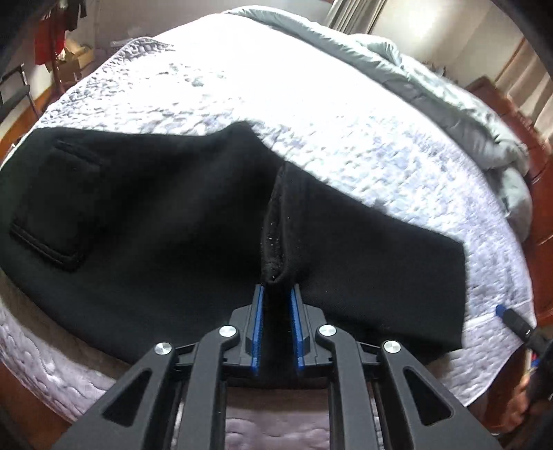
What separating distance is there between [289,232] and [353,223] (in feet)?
0.211

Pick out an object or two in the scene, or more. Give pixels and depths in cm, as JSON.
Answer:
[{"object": "black pants", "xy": [156, 208], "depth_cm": 14.3}, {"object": "quilted white bed", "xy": [311, 104], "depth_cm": 33.8}]

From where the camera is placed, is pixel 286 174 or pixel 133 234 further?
pixel 286 174

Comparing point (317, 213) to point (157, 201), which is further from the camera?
point (317, 213)

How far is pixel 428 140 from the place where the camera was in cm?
47.9

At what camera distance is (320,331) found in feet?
0.251

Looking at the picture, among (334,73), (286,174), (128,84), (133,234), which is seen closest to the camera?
(133,234)

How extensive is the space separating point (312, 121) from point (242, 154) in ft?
0.632

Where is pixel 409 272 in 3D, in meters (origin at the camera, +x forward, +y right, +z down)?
(0.179, 0.132, 0.037)

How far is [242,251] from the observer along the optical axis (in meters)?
0.150

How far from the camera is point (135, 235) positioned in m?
0.135

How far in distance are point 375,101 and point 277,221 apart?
0.600 m

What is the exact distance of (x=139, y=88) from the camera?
0.791 feet

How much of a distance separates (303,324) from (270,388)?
0.086 meters

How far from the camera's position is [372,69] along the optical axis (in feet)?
2.139

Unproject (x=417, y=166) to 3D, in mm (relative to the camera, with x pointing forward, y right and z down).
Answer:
(343, 285, -139)

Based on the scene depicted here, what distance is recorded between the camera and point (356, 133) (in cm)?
32.3

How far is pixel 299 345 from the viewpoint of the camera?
0.074 metres
